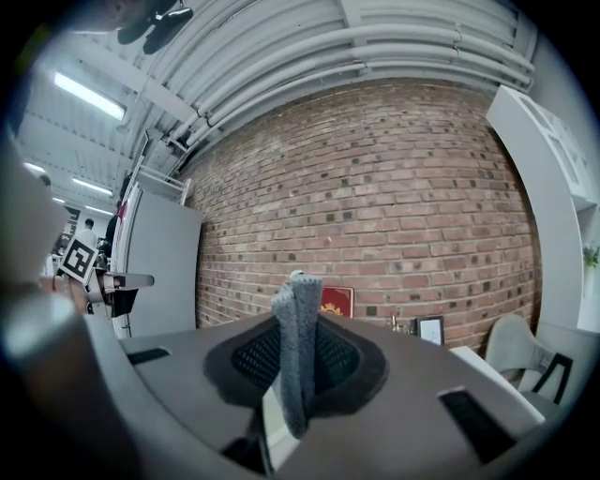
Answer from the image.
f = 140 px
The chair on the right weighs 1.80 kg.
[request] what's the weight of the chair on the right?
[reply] 1.80 kg
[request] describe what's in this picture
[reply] A fisheye view of a fuzzy blue-grey piece of fabric in front of a dark gripper, with a brick wall, white pipes overhead, a chair and a white shelf unit behind.
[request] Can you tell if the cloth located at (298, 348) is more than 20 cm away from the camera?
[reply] no
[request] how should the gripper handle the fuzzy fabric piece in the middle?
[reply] Pinch it firmly but gently and move slowly so the soft fabric doesn't slip or snag.
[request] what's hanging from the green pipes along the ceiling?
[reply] The pipes along the ceiling are white, not green.
